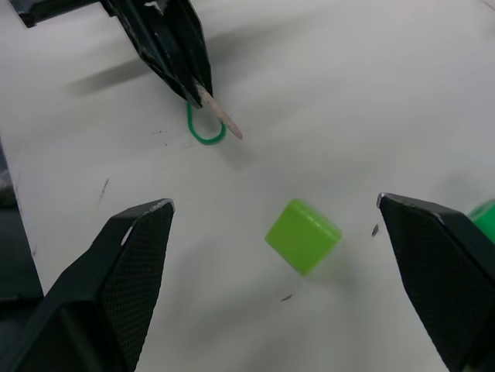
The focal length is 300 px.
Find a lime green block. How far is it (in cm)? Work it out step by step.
Location: (303, 236)
Endpoints: (280, 215), (324, 256)
Size in pixels = √((324 − 280)² + (256 − 215)²) = 60 px
Actual size ≈ 2.9 cm
Depth = focal length × actual size / size in pixels = 300 × 2.9 / 60 = 14.5 cm
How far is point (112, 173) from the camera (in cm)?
17.7
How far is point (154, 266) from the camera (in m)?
0.085
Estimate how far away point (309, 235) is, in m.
0.147
